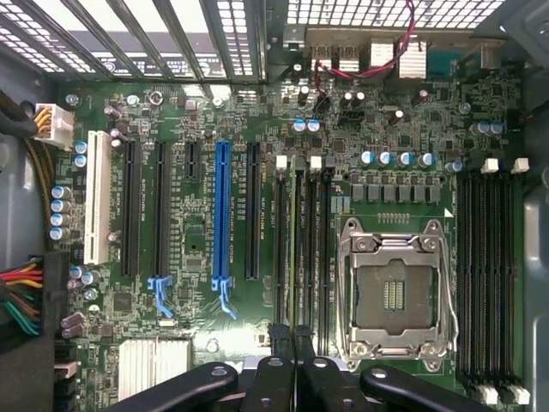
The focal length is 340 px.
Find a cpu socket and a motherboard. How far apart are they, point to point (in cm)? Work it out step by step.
Cpu socket: at (393, 293), depth ~ 22.6 cm
Motherboard: at (349, 210), depth ~ 23.0 cm
Gap in the image plane ~ 6.3 cm
Depth gap = 23.0 - 22.6 = 0.4 cm
Total distance = sqrt(gap in the image plane**2 + depth gap**2) = sqrt(6.3**2 + 0.4**2) = 6.3 cm
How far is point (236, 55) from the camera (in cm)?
19.2
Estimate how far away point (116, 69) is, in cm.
21.6
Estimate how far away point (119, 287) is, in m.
0.227
